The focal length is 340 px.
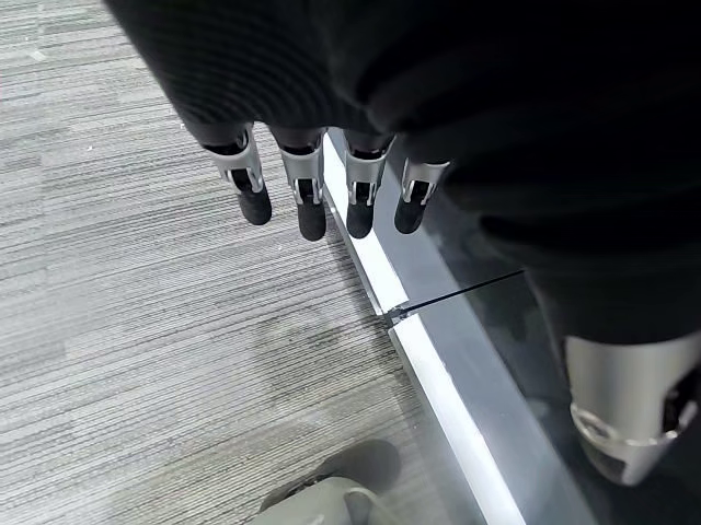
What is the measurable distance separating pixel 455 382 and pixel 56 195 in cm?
65.5

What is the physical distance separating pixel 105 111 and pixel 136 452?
1.915ft

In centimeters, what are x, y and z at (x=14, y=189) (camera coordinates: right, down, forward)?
(-54.0, -14.6, 53.7)

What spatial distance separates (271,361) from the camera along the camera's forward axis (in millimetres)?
497

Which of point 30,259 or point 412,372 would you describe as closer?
point 412,372

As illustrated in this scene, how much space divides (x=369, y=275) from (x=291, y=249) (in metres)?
0.205

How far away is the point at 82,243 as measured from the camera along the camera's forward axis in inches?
20.55

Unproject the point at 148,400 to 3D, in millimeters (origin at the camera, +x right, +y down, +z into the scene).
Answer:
(-278, 158, 458)

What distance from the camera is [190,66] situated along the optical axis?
0.064 m

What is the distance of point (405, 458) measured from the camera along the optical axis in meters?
0.474

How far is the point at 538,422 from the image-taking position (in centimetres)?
35.6

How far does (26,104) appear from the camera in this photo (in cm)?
60.0

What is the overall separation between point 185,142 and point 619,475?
0.720m

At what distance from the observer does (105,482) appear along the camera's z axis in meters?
0.421

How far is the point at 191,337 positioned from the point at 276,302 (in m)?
0.128

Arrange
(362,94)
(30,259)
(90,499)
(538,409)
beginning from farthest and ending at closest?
(30,259), (90,499), (538,409), (362,94)

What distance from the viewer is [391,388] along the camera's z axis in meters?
0.506

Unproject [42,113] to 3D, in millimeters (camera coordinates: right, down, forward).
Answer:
(-554, -297, 598)

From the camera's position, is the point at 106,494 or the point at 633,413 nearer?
the point at 633,413

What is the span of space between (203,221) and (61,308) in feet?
0.747

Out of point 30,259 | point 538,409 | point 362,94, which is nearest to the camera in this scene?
point 362,94

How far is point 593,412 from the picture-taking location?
0.077 m

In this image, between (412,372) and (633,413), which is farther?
(412,372)
